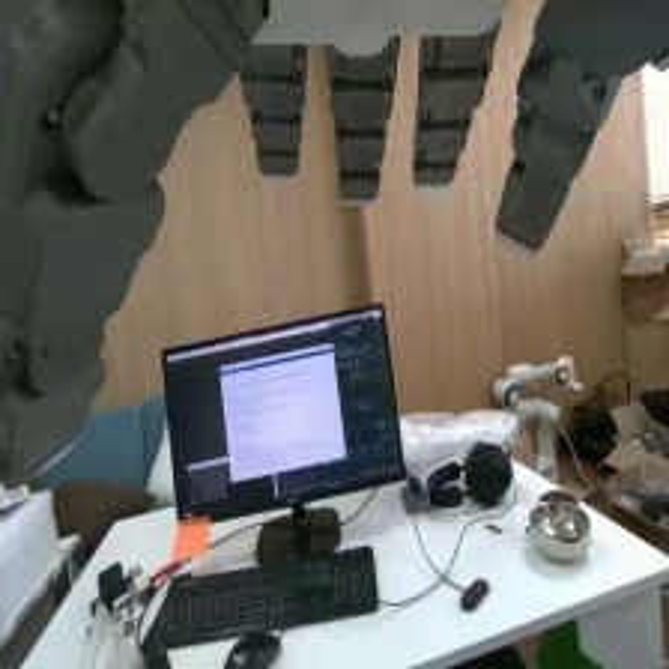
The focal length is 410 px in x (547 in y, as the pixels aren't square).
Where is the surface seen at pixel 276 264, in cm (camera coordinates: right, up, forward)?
(-41.0, 33.7, 268.8)

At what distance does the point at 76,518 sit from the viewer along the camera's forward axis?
73.56 inches

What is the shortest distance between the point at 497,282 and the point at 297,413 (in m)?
2.346

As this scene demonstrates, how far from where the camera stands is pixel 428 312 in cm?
263.0

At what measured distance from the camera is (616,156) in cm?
311.0

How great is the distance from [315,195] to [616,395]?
261.9cm

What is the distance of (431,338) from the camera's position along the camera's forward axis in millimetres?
2643

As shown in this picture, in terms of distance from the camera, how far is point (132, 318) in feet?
8.285

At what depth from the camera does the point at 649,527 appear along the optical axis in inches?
76.09

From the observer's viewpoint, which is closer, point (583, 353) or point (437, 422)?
point (437, 422)

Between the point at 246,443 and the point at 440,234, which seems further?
the point at 440,234

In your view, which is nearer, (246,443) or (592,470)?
(246,443)

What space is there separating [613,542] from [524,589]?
222 millimetres

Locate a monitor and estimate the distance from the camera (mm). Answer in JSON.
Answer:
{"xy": [285, 419], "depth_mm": 980}

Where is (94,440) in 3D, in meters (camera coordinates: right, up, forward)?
(-1.381, -0.459, 2.292)

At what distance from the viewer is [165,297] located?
8.395ft

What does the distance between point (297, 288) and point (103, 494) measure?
140.6cm

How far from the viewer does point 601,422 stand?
2.855m
